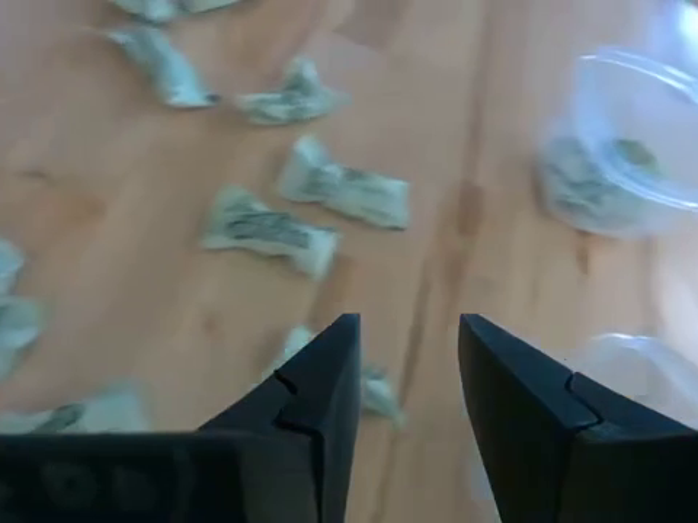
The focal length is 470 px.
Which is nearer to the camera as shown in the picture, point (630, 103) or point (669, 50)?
point (630, 103)

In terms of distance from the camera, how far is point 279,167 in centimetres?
21.5

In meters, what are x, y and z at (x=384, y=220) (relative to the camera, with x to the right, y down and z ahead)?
(0.016, -0.019, 0.213)

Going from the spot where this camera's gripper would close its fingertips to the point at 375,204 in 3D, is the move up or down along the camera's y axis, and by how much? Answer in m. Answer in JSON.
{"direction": "up", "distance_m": 0.043}

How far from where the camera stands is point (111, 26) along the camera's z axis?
22.3 cm

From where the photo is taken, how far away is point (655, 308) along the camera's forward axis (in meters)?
0.238

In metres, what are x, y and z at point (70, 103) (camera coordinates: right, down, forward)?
(-0.116, -0.066, 0.202)

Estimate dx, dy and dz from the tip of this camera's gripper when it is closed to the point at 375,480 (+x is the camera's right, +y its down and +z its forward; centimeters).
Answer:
(-0.7, 6.2, 6.3)

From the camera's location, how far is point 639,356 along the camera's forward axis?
15.8cm

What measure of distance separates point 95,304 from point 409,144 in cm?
15.7

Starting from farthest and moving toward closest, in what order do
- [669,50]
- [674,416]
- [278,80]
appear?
[669,50], [278,80], [674,416]

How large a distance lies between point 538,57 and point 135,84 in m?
0.240

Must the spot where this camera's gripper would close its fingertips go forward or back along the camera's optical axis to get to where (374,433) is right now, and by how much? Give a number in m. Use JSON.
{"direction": "forward", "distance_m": 0.070}

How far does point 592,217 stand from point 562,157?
3.4 centimetres

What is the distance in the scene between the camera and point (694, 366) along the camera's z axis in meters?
0.229

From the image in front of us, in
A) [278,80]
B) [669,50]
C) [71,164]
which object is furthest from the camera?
[669,50]

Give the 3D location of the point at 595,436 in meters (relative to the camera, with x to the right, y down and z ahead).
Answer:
(0.031, 0.022, 0.057)

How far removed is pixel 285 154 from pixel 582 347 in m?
0.165

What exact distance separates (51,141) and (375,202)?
13.3 centimetres

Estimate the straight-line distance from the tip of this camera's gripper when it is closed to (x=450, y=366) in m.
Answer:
0.096

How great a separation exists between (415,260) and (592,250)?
103mm

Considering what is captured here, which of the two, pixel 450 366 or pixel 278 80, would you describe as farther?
pixel 278 80

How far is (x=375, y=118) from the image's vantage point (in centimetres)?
24.2

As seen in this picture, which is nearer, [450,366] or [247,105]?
[450,366]

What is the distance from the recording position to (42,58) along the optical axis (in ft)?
0.681

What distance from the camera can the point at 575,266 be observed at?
236 millimetres

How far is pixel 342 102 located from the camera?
0.240m
